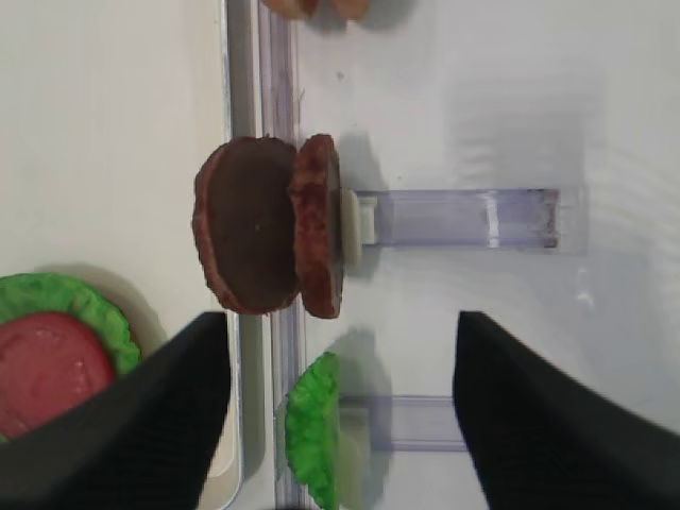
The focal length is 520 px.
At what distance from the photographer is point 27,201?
1.062 ft

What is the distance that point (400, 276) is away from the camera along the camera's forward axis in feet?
1.022

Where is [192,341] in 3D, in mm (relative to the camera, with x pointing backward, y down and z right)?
(-100, 20, -29)

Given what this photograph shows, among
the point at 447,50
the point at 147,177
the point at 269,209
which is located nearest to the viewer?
the point at 269,209

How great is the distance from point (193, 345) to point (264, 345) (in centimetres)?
23.0

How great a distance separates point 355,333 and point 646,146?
19.7 centimetres

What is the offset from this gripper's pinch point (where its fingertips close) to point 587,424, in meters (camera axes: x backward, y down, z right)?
(0.050, 0.001, 0.034)

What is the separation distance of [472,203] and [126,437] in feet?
0.854

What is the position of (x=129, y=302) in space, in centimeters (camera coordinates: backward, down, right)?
(-32.4, 4.0, -13.3)

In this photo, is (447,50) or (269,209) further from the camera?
(447,50)

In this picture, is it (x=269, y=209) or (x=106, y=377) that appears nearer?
(x=269, y=209)

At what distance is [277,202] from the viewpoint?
269 millimetres

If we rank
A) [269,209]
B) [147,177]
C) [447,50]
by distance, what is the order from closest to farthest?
1. [269,209]
2. [447,50]
3. [147,177]

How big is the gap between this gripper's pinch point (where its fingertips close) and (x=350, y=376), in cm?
20.8

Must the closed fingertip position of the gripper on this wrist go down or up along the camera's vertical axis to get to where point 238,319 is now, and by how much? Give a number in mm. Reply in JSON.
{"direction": "down", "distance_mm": 24}

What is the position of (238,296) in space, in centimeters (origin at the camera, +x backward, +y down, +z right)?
(-24.2, 2.7, -4.9)

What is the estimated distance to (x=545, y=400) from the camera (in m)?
0.080

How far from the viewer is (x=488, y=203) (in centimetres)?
30.2

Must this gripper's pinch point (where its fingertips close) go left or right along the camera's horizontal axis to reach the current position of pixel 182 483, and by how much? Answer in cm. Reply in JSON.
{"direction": "left", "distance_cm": 2.8}

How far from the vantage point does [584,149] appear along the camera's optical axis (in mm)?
295

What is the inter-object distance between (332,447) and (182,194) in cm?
17.2

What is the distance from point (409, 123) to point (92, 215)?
200mm

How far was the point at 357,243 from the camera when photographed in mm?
263

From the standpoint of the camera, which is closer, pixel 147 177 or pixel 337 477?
pixel 337 477

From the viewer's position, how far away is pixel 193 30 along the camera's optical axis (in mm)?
306

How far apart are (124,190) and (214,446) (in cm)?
24.4

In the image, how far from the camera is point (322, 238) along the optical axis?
214mm
